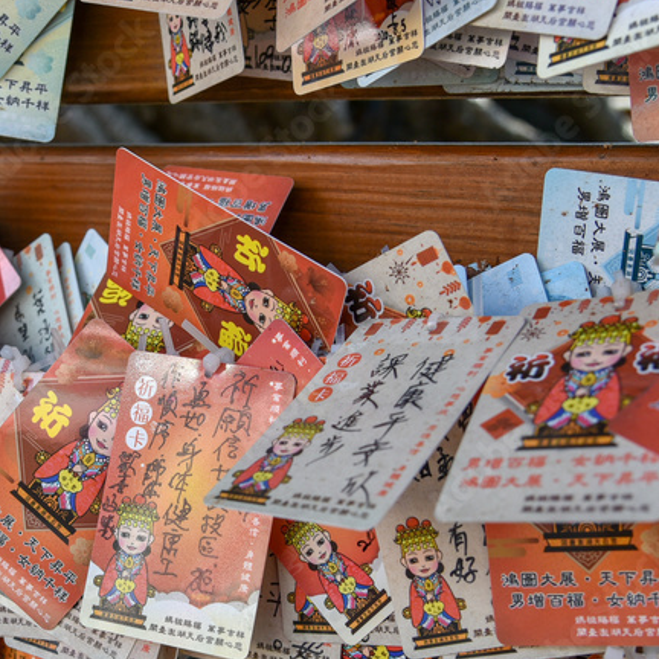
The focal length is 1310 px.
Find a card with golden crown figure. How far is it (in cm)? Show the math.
Position in the image: (366, 421)
Endpoints: (226, 507), (501, 318)
Apparent size = sqrt((501 - 226)^2 + (507 - 318)^2) = 334 px
True size: about 8.8 cm
Distance = focal length * true size / apparent size = 1310 * 8.8 / 334 = 34.5 cm
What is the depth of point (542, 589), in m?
0.357
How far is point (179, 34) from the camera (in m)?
0.431
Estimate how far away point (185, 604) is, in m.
0.380
